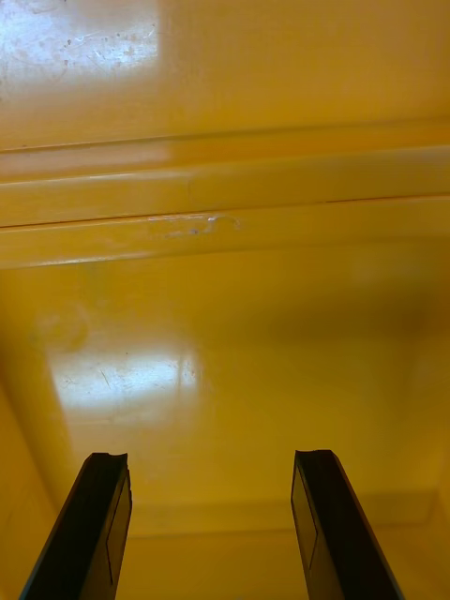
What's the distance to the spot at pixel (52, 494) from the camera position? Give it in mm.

About 284mm.

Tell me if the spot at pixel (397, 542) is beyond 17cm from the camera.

Yes.

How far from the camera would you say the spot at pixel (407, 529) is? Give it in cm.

About 29.2cm.

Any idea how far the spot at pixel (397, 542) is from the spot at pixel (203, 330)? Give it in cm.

About 24.2cm.

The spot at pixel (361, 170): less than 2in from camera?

No.

